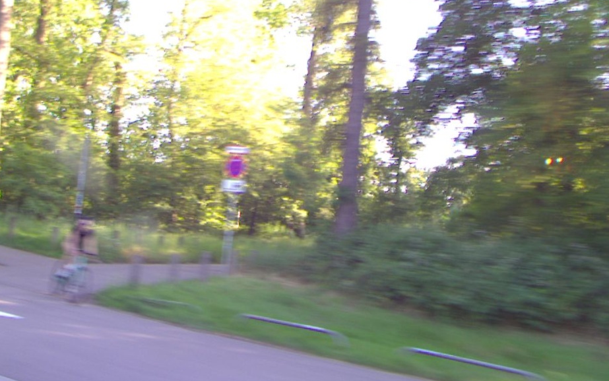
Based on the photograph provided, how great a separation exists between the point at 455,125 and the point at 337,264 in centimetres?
1120

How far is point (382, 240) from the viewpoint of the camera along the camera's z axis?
16.0m

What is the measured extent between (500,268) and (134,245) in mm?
11472

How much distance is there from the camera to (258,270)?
1868cm

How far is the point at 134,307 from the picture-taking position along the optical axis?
11.2m

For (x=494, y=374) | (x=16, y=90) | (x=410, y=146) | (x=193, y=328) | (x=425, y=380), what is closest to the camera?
(x=425, y=380)

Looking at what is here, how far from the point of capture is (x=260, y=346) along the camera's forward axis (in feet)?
32.4

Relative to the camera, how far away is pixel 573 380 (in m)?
10.5

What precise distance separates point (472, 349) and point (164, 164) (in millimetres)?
22501

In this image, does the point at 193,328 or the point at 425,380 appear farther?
the point at 193,328

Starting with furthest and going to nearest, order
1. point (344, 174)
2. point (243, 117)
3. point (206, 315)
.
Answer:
point (243, 117), point (344, 174), point (206, 315)

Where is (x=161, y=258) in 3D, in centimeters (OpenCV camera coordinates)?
(-480, 218, 2134)

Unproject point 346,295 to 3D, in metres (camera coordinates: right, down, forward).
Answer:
(0.92, 2.31, 14.94)

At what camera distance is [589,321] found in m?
13.5

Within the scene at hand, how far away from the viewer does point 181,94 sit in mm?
31604

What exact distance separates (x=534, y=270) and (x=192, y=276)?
30.2 feet

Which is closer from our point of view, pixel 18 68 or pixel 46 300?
pixel 46 300

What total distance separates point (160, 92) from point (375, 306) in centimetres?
2133

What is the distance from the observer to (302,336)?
10307mm

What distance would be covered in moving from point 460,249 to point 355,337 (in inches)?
254

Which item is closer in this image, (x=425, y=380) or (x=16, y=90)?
(x=425, y=380)

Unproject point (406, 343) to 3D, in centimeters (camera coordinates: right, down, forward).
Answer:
(177, 262, 1170)

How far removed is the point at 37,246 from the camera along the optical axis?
1853cm
